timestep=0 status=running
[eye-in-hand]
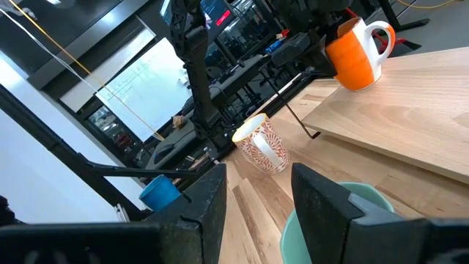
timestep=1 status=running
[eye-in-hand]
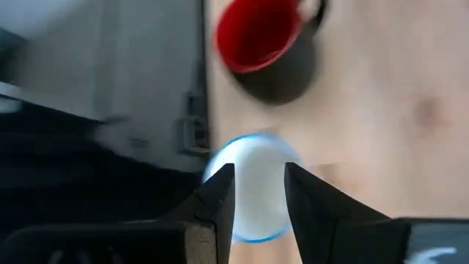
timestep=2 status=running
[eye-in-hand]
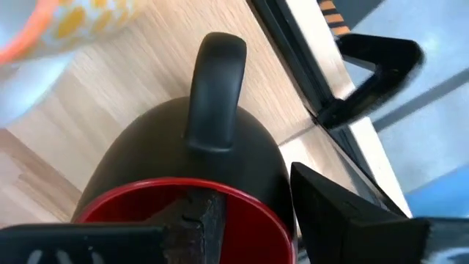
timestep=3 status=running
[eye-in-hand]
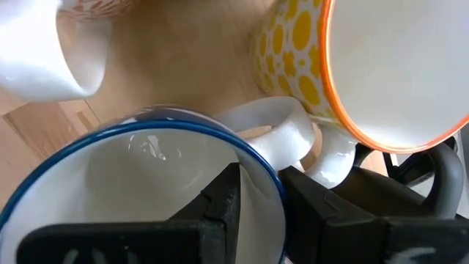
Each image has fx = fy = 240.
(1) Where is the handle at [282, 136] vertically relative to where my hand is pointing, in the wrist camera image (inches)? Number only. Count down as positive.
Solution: -0.8
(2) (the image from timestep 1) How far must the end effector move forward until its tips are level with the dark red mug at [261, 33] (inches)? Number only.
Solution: 8.1
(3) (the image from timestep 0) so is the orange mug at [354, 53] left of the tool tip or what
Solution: no
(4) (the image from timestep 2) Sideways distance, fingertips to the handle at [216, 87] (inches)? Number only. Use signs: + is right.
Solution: -0.7
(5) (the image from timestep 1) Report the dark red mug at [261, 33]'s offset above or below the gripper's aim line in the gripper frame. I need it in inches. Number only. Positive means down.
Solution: -2.6
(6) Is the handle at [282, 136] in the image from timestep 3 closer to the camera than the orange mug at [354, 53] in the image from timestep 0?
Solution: yes
